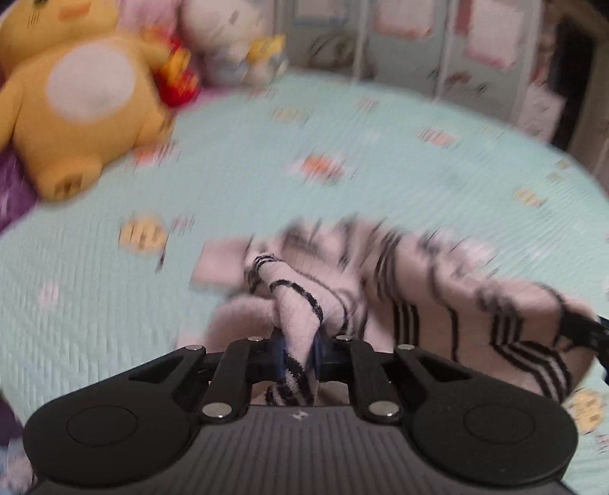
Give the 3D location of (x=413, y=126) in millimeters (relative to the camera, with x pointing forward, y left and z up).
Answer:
(804, -375, 431)

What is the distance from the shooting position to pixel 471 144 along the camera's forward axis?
76.0 centimetres

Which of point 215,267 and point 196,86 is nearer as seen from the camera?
point 215,267

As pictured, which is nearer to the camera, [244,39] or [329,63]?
[244,39]

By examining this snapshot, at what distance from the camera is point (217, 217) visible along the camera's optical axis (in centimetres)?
42.6

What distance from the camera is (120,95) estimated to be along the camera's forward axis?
460 mm

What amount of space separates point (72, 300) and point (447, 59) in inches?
97.03

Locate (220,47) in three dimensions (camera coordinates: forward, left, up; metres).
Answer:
(0.873, 0.314, 0.843)

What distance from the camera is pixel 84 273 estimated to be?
327 millimetres

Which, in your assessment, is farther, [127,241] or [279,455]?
[127,241]

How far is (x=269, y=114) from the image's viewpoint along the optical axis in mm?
782

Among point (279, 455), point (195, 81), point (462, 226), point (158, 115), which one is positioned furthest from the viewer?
point (195, 81)

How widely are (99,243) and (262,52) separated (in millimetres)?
1022

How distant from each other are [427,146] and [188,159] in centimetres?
61.8

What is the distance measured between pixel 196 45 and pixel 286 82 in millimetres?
465

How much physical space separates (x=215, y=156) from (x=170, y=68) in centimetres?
52.3

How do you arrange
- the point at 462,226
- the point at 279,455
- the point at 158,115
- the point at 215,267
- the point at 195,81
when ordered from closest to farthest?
the point at 279,455 < the point at 215,267 < the point at 462,226 < the point at 158,115 < the point at 195,81

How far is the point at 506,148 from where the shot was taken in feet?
2.659

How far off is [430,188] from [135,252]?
0.549 metres

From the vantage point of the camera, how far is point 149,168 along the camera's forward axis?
533 millimetres

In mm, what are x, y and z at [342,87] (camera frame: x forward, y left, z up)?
(1118, -199, 779)

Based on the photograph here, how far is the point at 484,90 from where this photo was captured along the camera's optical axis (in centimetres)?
156.6

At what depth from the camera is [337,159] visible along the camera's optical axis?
22.76 inches
